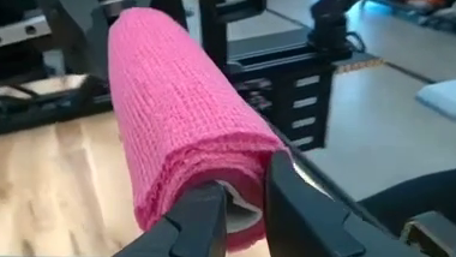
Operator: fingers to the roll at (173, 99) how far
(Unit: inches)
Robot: 1.4
